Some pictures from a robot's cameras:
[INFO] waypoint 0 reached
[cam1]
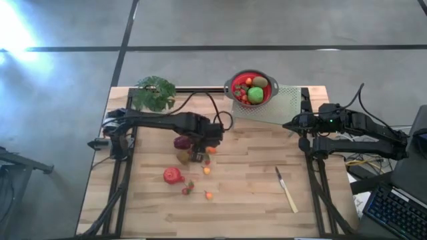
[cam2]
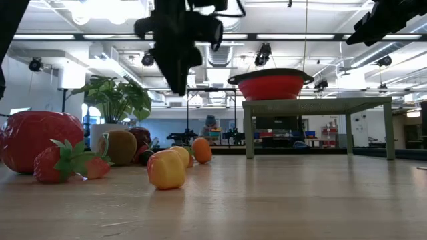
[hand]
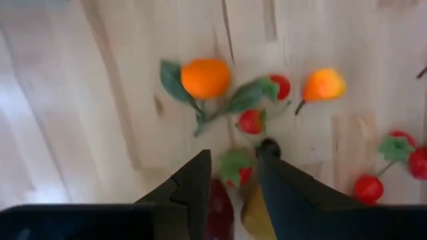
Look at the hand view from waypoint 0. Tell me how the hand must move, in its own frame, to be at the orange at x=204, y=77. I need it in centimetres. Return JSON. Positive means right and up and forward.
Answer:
{"right_cm": -1.9, "up_cm": 2.9, "forward_cm": 8.5}
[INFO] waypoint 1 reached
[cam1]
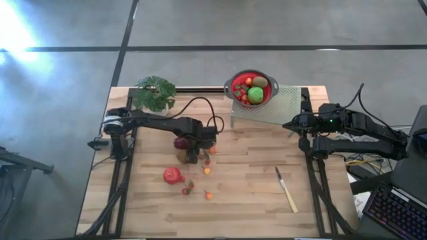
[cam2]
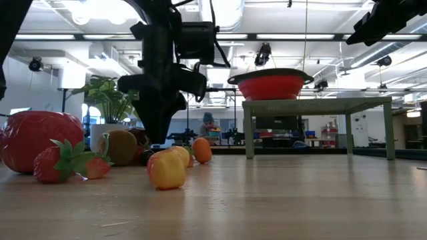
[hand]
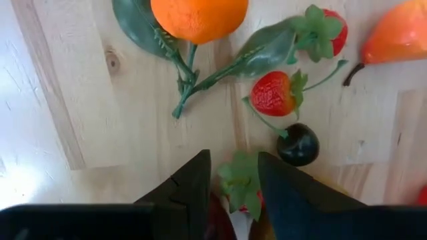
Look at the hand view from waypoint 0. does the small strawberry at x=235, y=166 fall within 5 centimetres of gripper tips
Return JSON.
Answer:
{"result": false}
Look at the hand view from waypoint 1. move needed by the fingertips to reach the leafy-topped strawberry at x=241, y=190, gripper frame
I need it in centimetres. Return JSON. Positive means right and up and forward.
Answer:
{"right_cm": 0.7, "up_cm": -3.4, "forward_cm": 2.0}
